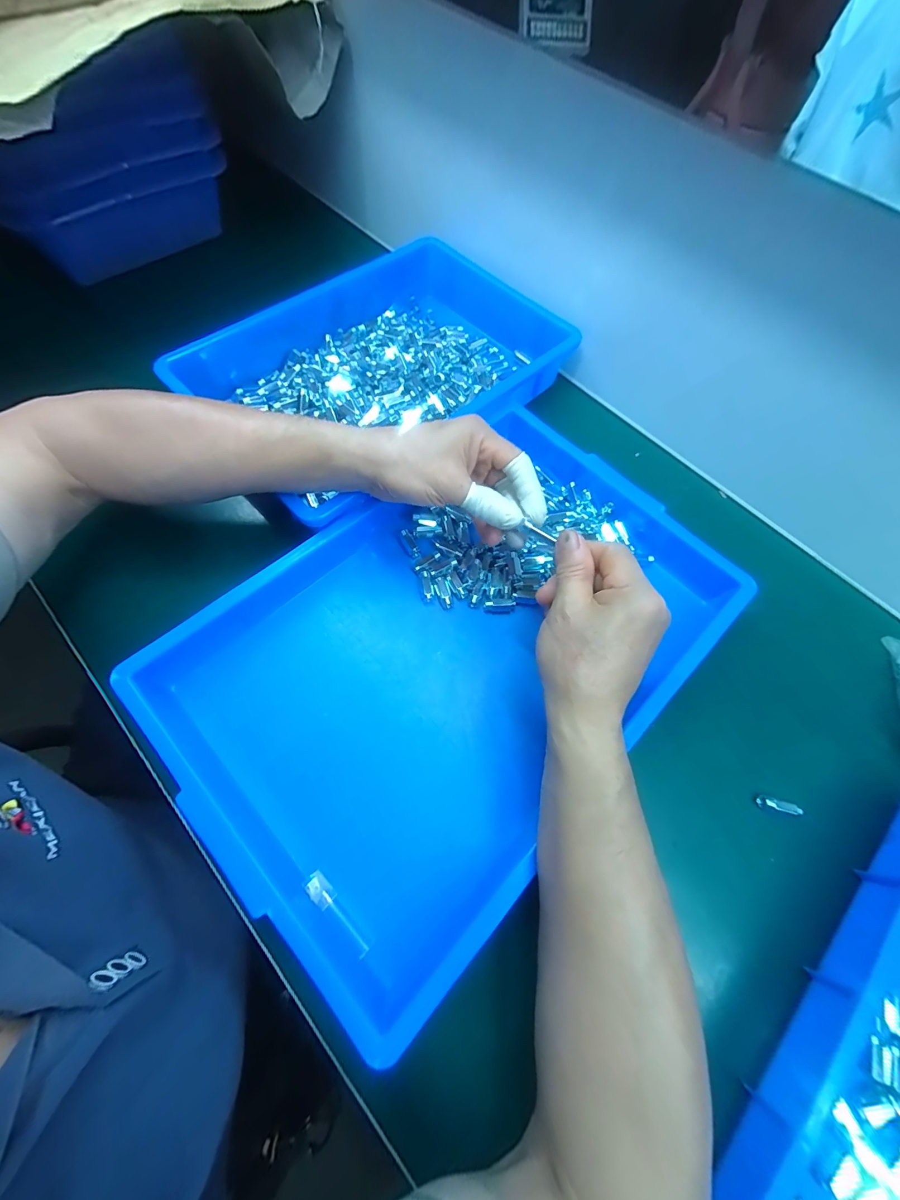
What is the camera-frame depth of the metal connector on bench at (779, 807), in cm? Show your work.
Edges: (754, 800), (804, 812)
Real size parallel to the image plane ≈ 4.0 cm
Size in pixels = √((804 - 754)² + (812 - 800)²) = 51 px
Focal length ≈ 410 px
Distance = focal length · real size / size in pixels = 410 · 4.0 / 51 = 32.2 cm
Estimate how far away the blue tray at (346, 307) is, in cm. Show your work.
Edges: (285, 506), (575, 328)
Real size parallel to the image plane ≈ 36.1 cm
Size in pixels = √((575 - 285)² + (506 - 328)²) = 340 px
Distance = focal length · real size / size in pixels = 410 · 36.1 / 340 = 43.5 cm
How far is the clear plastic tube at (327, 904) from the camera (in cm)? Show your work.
Edges: (309, 877), (363, 955)
Real size parallel to the image plane ≈ 6.1 cm
Size in pixels = √((363 - 309)² + (955 - 877)²) = 95 px
Distance = focal length · real size / size in pixels = 410 · 6.1 / 95 = 26.3 cm
